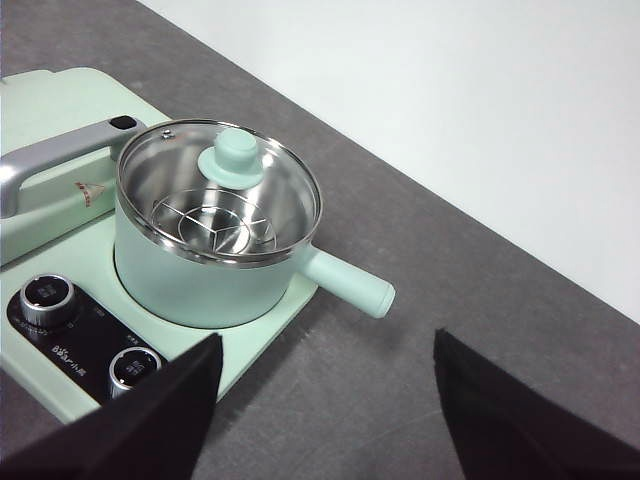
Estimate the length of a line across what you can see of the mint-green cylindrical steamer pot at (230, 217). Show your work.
True size ≈ 15.3 cm
Opposite edges: (245, 128), (257, 317)
Apparent size = √((257 - 245)² + (317 - 128)²) = 189 px
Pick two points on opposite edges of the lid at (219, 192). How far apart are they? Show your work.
True size ≈ 15.4 cm
Opposite edges: (117, 182), (320, 203)
Apparent size = √((320 - 117)² + (203 - 182)²) = 204 px
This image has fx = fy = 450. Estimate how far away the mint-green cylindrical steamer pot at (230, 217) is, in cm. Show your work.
Depth = focal length · true size / apparent size = 450 · 15.3 / 189 = 36.4 cm
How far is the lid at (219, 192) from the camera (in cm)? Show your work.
Depth = focal length · true size / apparent size = 450 · 15.4 / 204 = 34.0 cm
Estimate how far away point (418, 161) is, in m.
0.71
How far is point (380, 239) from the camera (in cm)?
60.1
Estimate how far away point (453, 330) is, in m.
0.53
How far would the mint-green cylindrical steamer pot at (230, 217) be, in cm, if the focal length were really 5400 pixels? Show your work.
Depth = focal length · true size / apparent size = 5400 · 15.3 / 189 = 437.1 cm
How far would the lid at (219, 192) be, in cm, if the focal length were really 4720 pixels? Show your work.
Depth = focal length · true size / apparent size = 4720 · 15.4 / 204 = 356.3 cm
